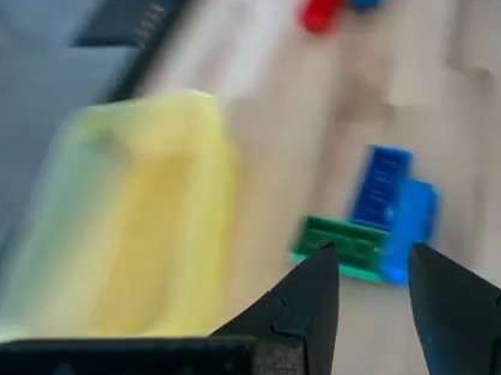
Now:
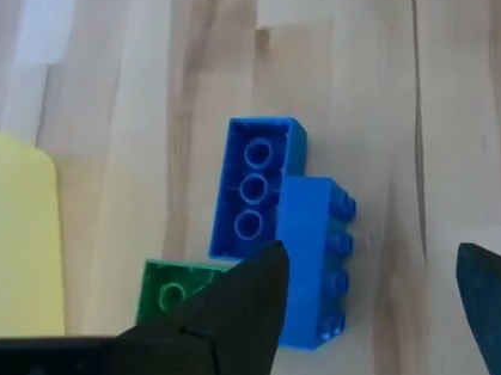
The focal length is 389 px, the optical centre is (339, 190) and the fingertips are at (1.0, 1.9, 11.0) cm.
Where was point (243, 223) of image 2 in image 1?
[371, 204]
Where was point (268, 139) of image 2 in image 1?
[394, 161]
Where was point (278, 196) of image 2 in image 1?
[395, 193]
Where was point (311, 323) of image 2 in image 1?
[397, 269]
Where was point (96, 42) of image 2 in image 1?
[276, 91]
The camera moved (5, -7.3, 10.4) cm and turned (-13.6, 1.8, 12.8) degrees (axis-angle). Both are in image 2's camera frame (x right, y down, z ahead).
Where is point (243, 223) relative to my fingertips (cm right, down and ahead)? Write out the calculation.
Match in image 1: (371, 204)
Lens distortion: small
Without the rotation = (371, 204) rotated by (13.6, -1.8, -12.8) degrees = (351, 105)
Disparity in y = 105 - 223 = -118 px
Pixels from centre = 105 - 190 = -85 px
Depth = (focal length × move down - pixels from centre × move ahead) / disparity = (389 × (-7.3) - (-85) × 10.4) / (-118) = (-2839.7 - (-884)) / (-118) = -1955.7 / (-118) = 16.6 cm
Right of the camera = (x - centre x) × depth / focal length = (243 - 339) × 16.6 / 389 = -4.1 cm
Down from the camera = (y - centre y) × depth / focal length = (223 - 190) × 16.6 / 389 = 1.4 cm
From the fingertips = (right, down, depth) - fingertips = (-4.1, 1.4, 16.6) - (1.0, 1.9, 11.0) = (-5.1, -0.5, 5.6) cm
Between the fingers? no
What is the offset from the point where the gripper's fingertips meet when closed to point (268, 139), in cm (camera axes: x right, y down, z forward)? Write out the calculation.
Match in image 1: (394, 161)
Lens distortion: small
Without the rotation = (394, 161) rotated by (13.6, -1.8, -12.8) degrees = (365, 55)
Disparity in x = 365 - 268 = 97 px
Pixels from centre = 365 - 339 = 26 px
Depth = (focal length × move right - pixels from centre × move ahead) / disparity = (389 × 5 - 26 × 10.4) / 97 = (1945 - 270.4) / 97 = 1674.6 / 97 = 17.3 cm
Right of the camera = (x - centre x) × depth / focal length = (268 - 339) × 17.3 / 389 = -3.2 cm
Down from the camera = (y - centre y) × depth / focal length = (139 - 190) × 17.3 / 389 = -2.3 cm
From the fingertips = (right, down, depth) - fingertips = (-3.2, -2.3, 17.3) - (1.0, 1.9, 11.0) = (-4.2, -4.2, 6.3) cm
Between the fingers? no
